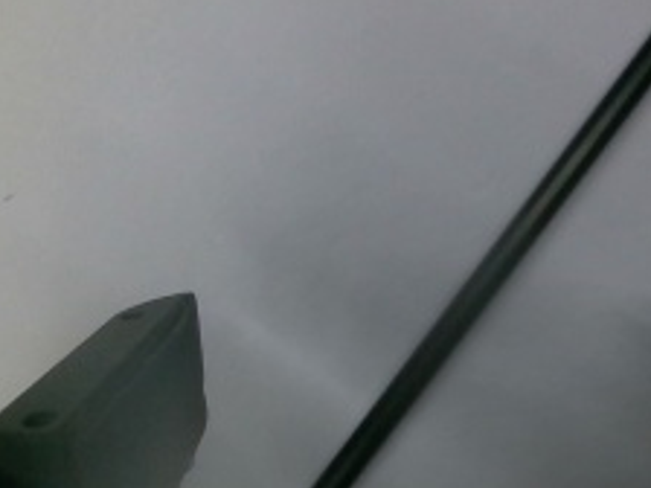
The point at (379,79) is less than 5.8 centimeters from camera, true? Nope
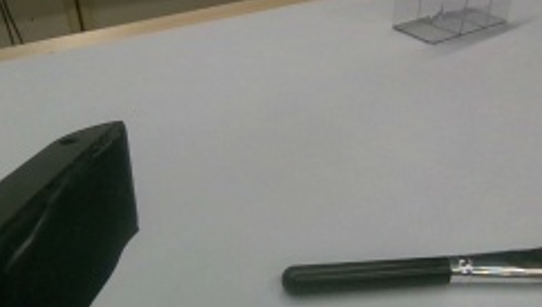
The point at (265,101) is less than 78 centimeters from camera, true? Yep
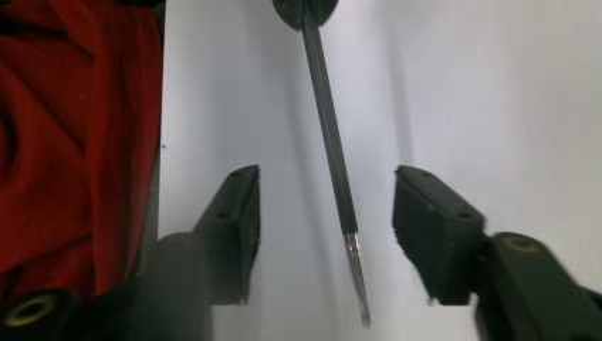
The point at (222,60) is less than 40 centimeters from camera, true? Yep
